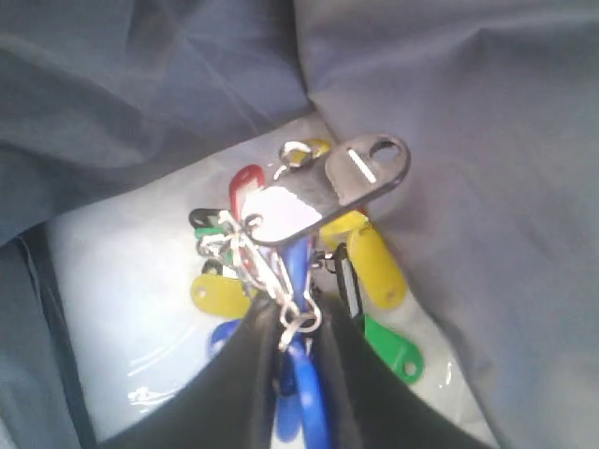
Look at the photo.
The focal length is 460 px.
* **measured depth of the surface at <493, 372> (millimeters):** 185
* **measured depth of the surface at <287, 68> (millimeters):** 211
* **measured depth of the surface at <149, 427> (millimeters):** 64
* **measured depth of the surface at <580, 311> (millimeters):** 193
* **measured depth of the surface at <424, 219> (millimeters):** 211
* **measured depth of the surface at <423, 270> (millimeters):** 206
